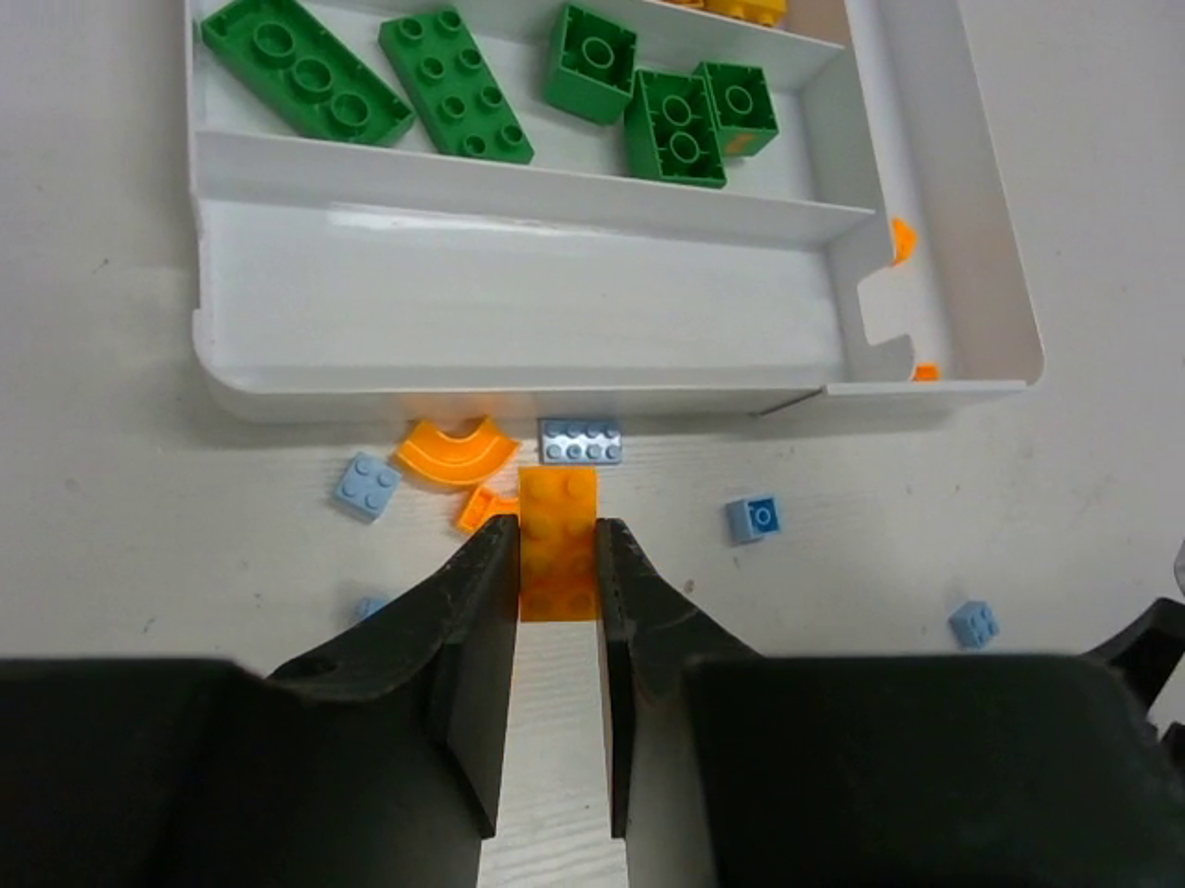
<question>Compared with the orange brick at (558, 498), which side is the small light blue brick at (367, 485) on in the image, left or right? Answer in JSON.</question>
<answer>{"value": "left"}</answer>
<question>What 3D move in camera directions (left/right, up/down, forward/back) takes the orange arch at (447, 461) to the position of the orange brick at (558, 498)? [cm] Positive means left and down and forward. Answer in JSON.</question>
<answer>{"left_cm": -4.3, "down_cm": 0.7, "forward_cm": -9.4}</answer>
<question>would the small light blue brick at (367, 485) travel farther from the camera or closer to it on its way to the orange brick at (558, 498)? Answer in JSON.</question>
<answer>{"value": "closer"}</answer>
